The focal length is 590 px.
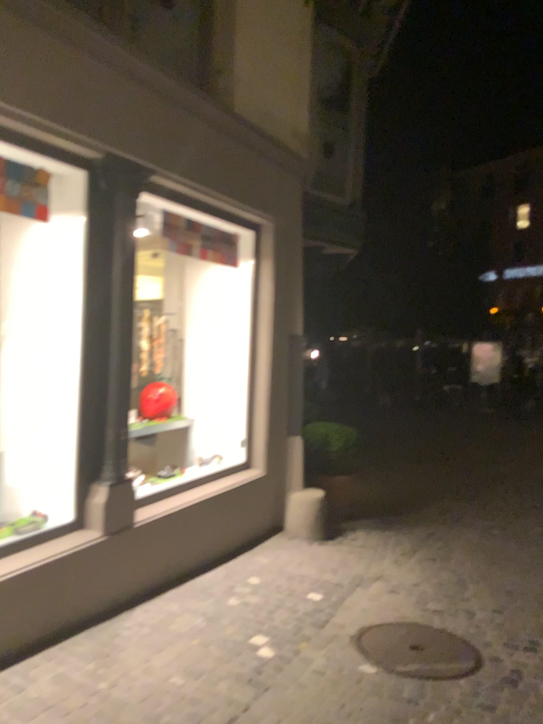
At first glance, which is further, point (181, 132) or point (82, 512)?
point (181, 132)

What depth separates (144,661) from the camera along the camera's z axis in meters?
3.16

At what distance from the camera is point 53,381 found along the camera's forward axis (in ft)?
11.8

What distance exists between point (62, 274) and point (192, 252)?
141cm

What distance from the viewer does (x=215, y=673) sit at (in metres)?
3.10

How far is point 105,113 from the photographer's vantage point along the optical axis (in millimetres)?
3488

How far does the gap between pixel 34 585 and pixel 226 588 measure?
1.51 meters

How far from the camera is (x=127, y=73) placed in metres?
3.61

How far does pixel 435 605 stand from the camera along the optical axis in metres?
4.14

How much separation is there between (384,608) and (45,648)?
86.2 inches

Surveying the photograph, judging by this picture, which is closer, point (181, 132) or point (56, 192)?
point (56, 192)

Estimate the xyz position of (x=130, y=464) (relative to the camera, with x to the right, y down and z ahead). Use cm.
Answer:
(-116, 91, 489)

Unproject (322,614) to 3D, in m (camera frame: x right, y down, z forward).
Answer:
(0.35, 1.73, 3.95)

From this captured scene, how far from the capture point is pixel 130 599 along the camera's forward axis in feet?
12.8

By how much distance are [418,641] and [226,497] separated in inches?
76.7

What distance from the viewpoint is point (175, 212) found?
4363 millimetres

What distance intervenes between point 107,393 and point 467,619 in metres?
2.77

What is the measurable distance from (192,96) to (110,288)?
1.75 meters

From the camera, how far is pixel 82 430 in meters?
3.62

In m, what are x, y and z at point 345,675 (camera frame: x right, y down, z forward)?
(0.40, 1.70, 3.14)
